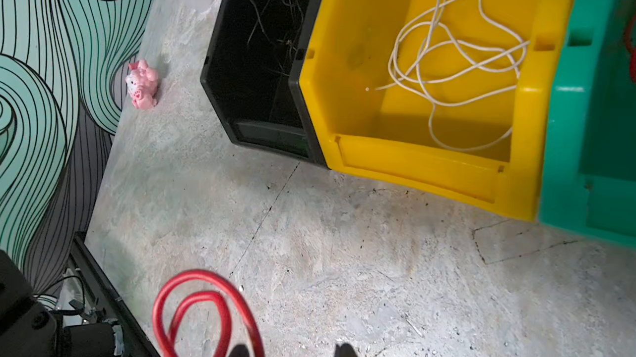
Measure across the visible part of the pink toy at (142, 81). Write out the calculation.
True size ≈ 7.2 cm
Opposite edges: (142, 59), (142, 109)
Size in pixels = 109 − 59 = 50 px
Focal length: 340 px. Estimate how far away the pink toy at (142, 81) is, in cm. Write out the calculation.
Depth = focal length × true size ÷ size in pixels = 340 × 7.2 ÷ 50 = 49.0 cm
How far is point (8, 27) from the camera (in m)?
0.543
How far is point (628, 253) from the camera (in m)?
0.149
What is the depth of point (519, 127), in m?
0.130
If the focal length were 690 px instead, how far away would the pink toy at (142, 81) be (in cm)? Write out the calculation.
Depth = focal length × true size ÷ size in pixels = 690 × 7.2 ÷ 50 = 99.4 cm
